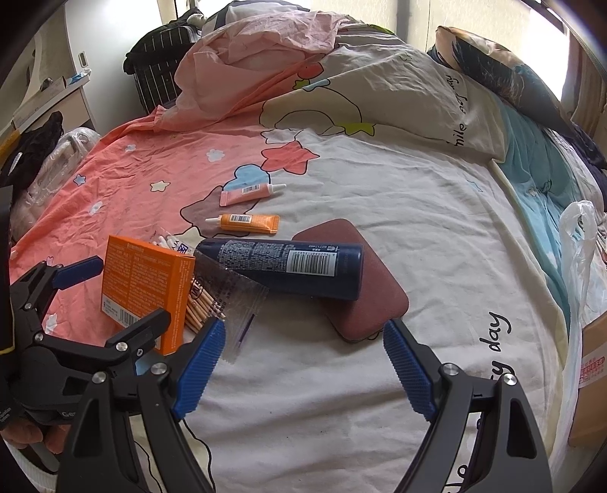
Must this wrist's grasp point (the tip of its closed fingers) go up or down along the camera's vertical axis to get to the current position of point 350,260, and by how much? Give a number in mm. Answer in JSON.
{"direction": "up", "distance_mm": 36}

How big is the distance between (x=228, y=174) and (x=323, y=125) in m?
0.19

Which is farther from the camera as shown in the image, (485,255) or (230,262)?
(485,255)

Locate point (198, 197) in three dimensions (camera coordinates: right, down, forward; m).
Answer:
(-0.128, -0.076, 0.256)

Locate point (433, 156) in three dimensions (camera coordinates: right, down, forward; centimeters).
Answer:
(20.1, -16.0, 29.8)

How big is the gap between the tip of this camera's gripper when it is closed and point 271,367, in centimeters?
5.0

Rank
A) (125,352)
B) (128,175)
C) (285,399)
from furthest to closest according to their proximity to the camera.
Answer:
(128,175)
(285,399)
(125,352)

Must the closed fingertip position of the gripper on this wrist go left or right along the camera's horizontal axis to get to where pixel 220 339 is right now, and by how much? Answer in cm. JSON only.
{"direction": "left", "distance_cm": 4.3}

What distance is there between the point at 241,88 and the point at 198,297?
0.39 meters

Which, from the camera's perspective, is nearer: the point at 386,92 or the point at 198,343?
the point at 198,343

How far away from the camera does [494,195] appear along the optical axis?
0.842 feet

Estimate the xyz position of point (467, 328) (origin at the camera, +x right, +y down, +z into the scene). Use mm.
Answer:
(138, 58, 155)

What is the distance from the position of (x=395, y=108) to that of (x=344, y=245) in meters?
0.30

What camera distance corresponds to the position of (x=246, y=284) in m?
0.15

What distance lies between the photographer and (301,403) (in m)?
0.13

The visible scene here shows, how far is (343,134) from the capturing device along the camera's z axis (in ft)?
1.10

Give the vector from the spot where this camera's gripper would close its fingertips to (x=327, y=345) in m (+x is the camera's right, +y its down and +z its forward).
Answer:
(0.016, 0.025, 0.028)

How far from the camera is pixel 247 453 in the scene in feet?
0.37

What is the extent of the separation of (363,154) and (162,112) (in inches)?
20.65

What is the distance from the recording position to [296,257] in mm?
152

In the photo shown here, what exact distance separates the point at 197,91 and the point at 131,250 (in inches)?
15.46

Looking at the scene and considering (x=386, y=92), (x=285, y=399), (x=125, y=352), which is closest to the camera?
(x=125, y=352)

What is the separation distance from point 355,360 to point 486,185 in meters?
0.33

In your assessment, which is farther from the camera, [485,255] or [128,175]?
[128,175]

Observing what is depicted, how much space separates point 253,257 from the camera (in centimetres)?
16.1

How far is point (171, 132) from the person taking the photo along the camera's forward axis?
0.39 metres

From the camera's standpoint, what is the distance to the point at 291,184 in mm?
260
